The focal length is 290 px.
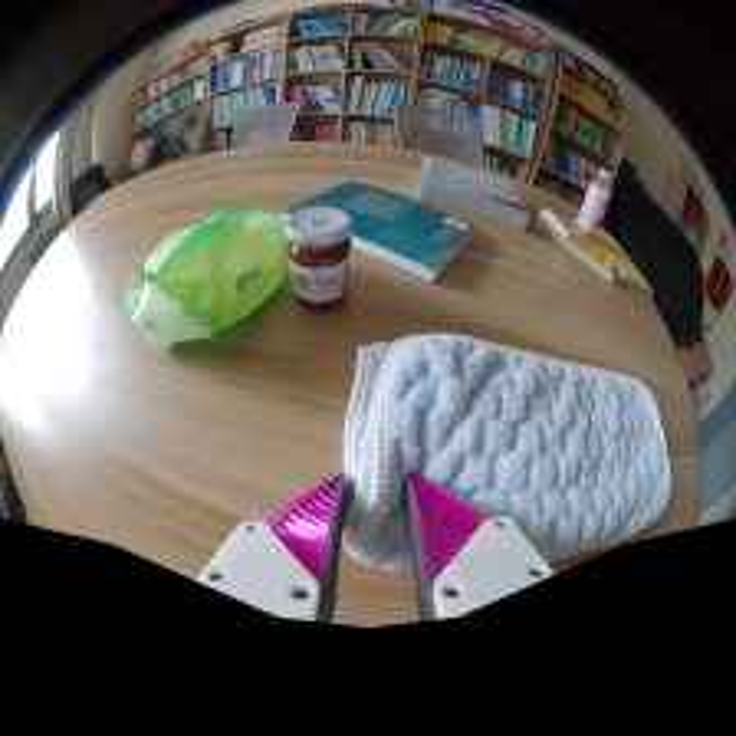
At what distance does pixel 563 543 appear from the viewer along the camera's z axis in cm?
13.3

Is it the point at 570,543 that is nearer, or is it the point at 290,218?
the point at 570,543

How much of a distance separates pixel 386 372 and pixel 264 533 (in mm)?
139

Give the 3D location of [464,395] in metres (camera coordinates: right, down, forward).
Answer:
(0.066, 0.019, 0.188)

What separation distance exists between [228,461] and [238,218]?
0.729 ft

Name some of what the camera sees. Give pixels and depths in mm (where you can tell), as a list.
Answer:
- round wooden table (133, 412): 199 mm
- green bag (205, 271): 221 mm
- jam jar (320, 254): 218 mm
- blue book (409, 228): 349 mm
- small bottle (596, 205)
- pale blue-grey quilted towel (520, 435): 178 mm

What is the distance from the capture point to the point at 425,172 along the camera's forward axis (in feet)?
1.470

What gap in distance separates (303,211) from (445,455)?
0.722ft

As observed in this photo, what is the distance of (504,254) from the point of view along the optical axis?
0.378 m

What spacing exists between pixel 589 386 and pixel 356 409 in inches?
8.79

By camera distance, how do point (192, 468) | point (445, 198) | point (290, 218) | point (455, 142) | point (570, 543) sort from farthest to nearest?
point (455, 142) → point (445, 198) → point (290, 218) → point (192, 468) → point (570, 543)

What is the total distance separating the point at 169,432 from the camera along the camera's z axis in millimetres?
196

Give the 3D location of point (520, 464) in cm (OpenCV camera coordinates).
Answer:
(10.2, 6.5, 16.5)

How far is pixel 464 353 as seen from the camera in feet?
0.694

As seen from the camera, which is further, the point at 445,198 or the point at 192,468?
the point at 445,198

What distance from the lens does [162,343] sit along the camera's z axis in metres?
0.214

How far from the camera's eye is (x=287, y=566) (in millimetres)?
72

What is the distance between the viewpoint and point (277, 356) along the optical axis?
247 millimetres
